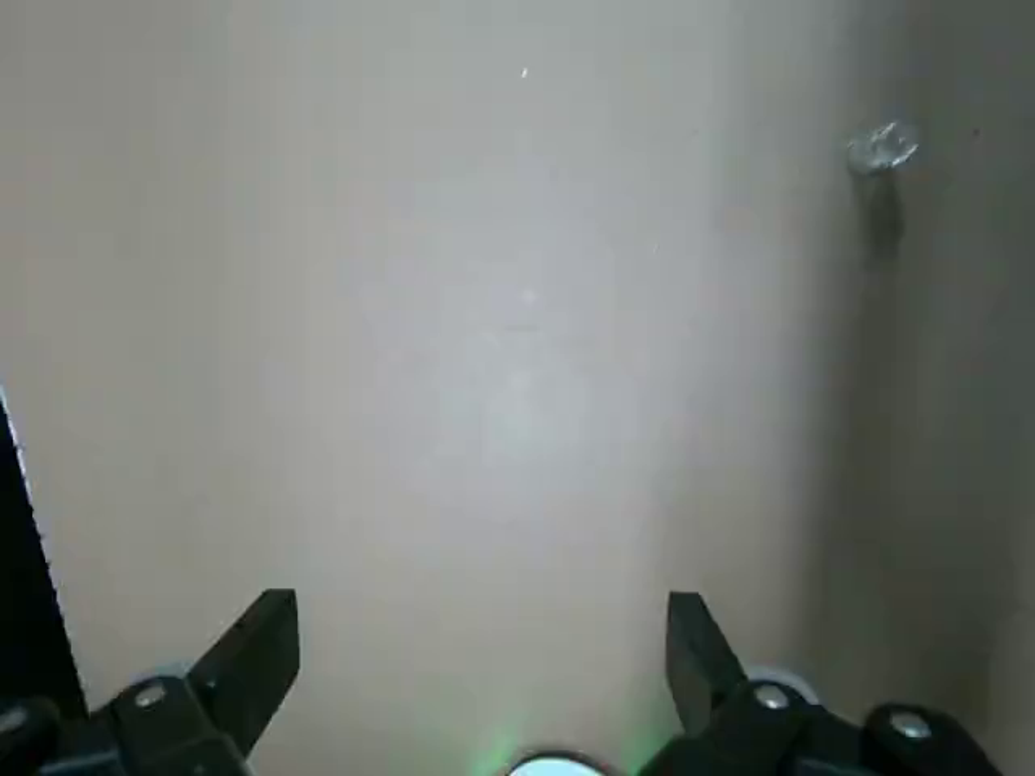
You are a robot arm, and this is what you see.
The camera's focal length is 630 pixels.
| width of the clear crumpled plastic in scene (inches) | 1 |
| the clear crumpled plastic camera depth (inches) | 18 |
